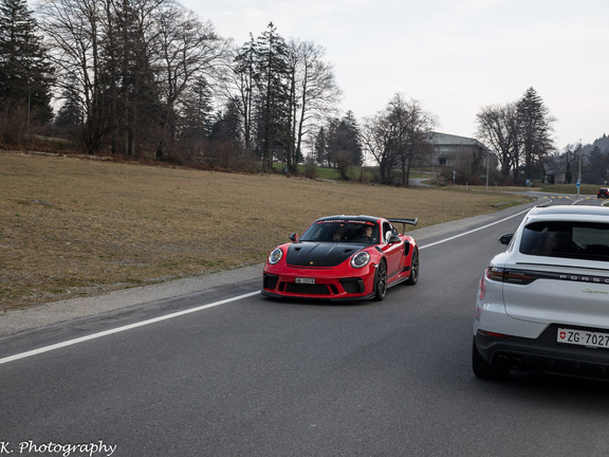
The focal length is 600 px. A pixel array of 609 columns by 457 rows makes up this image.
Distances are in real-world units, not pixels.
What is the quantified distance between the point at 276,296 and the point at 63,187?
60.7 ft

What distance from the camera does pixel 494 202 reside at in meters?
58.1

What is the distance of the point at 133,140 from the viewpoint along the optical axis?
4745 centimetres

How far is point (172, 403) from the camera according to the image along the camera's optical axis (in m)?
4.68

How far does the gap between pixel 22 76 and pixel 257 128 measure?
36.0 meters

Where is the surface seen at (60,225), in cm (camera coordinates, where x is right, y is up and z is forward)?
(-674, 7, 1651)

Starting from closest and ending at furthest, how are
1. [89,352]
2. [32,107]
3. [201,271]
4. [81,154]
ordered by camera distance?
[89,352] < [201,271] < [81,154] < [32,107]

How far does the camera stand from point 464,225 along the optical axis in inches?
1150

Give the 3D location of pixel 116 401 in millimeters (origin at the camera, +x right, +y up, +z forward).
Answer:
(-1477, -1361, 4702)

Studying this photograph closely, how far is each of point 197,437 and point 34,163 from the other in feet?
104

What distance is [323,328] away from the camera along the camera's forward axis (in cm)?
756

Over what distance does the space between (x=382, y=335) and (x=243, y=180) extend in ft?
128

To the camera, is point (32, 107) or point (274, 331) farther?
point (32, 107)

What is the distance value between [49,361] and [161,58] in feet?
144

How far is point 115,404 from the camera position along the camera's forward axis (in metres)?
4.62

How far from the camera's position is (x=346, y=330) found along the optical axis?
747 centimetres

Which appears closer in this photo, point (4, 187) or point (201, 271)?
point (201, 271)

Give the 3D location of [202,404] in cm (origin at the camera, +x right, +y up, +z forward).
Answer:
(-80, -138, 467)

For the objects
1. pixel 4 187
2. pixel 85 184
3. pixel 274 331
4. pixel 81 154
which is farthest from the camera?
pixel 81 154

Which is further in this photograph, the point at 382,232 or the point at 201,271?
the point at 201,271

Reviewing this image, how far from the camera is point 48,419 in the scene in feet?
14.0

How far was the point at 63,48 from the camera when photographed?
40101mm

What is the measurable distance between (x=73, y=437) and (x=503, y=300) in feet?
11.4
